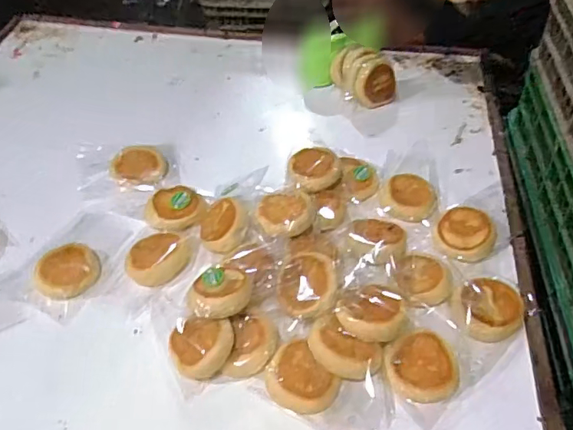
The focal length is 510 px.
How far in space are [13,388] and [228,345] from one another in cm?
30.2

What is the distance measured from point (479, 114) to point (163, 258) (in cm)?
67.6

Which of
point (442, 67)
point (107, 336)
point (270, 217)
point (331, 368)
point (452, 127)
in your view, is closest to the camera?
point (331, 368)

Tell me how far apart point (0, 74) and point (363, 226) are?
91.0 centimetres

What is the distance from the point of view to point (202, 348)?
2.234ft

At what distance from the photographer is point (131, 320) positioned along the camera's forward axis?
0.751 meters

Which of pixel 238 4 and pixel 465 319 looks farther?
pixel 238 4

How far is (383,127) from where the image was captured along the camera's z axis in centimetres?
103.5

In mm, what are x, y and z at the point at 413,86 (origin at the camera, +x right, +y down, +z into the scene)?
(275, -277, 1093)

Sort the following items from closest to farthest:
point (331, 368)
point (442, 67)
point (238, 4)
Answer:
point (331, 368)
point (442, 67)
point (238, 4)

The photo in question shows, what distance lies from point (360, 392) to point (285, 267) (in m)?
0.205

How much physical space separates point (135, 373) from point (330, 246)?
1.075ft

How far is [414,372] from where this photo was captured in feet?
2.174

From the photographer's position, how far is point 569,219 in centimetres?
69.3

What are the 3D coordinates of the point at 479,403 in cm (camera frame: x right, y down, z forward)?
(24.7, 24.2, 65.1)

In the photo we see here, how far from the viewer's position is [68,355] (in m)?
0.722

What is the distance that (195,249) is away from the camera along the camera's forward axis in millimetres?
819

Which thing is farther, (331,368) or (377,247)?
(377,247)

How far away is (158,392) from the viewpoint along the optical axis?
0.681 metres

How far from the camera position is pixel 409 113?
3.408 ft

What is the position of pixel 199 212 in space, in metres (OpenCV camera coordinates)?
(-0.146, -0.005, 0.851)

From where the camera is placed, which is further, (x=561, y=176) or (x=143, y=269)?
(x=143, y=269)

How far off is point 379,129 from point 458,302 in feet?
1.437
